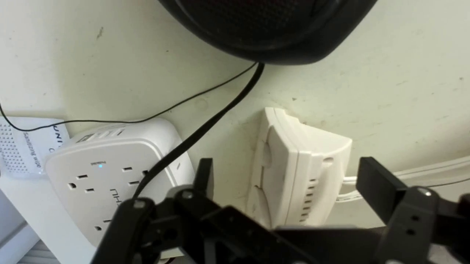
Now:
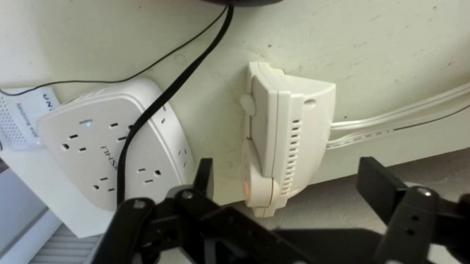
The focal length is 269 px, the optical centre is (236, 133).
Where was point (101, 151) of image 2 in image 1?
[110, 193]
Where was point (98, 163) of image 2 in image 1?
[105, 205]
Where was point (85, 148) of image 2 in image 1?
[93, 189]
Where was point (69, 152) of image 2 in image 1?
[75, 191]
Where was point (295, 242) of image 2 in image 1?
on the gripper
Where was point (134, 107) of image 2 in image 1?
[152, 153]
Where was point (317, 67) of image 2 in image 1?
[339, 123]
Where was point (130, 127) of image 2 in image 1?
[144, 172]
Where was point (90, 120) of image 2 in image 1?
[103, 162]
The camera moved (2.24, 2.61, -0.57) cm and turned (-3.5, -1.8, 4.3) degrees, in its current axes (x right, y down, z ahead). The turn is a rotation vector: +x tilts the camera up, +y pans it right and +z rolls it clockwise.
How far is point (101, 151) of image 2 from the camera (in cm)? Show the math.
Match in image 1: (110, 193)
Lens distortion: small
With the camera's turn undone = (110, 193) rotated by (3.5, 1.8, -4.3) degrees = (126, 184)
Parallax in y = 184 - 151 = 33 px
Pixels from centre = 184 - 133 = 51 px
Depth = (focal length · move down - pixels from centre · move ahead) / parallax = (269 · 2.61 - 51 · (-0.57)) / 33 = (702.09 - (-29.07)) / 33 = 731.16 / 33 = 22.2 cm
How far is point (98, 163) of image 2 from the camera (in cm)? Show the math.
Match in image 1: (105, 205)
Lens distortion: small
With the camera's turn undone = (105, 205) rotated by (3.5, 1.8, -4.3) degrees = (122, 196)
Parallax in y = 196 - 163 = 33 px
Pixels from centre = 196 - 133 = 63 px
Depth = (focal length · move down - pixels from centre · move ahead) / parallax = (269 · 2.61 - 63 · (-0.57)) / 33 = (702.09 - (-35.91)) / 33 = 738 / 33 = 22.4 cm
